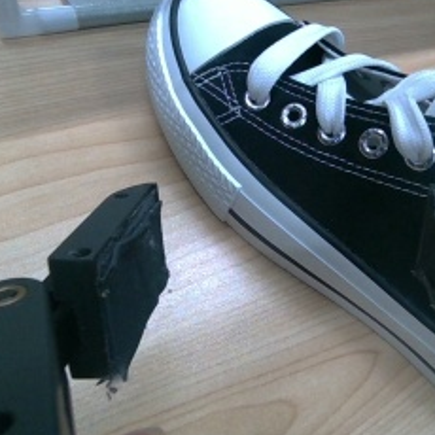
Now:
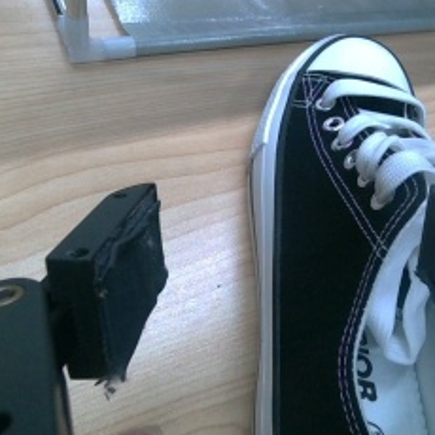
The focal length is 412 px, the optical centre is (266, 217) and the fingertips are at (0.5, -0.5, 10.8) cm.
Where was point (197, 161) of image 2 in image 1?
[147, 147]
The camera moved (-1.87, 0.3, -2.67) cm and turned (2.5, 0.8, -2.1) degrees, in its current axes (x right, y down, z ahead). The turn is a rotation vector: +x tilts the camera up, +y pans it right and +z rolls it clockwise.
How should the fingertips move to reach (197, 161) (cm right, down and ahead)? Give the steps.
Same point in image 1: (147, 147)
Lens distortion: small
With the camera's turn undone = (147, 147) rotated by (-2.5, -0.8, 2.1) degrees = (144, 161)
Disparity in x = 144 - 197 = -53 px
Pixels from centre = 144 - 266 = -122 px
Depth = (focal length × move right - pixels from centre × move ahead) / disparity = (412 × (-1.87) - (-122) × (-2.67)) / (-53) = (-770.44 - 325.74) / (-53) = -1096.18 / (-53) = 20.7 cm
Right of the camera = (x - centre x) × depth / focal length = (197 - 266) × 20.7 / 412 = -3.5 cm
Down from the camera = (y - centre y) × depth / focal length = (161 - 217) × 20.7 / 412 = -2.8 cm
Offset = (right, down, depth) - fingertips = (-3.5, -2.8, 20.7) - (0.5, -0.5, 10.8) = (-4.0, -2.3, 9.9) cm
Would closing now pinch that exact spot? no
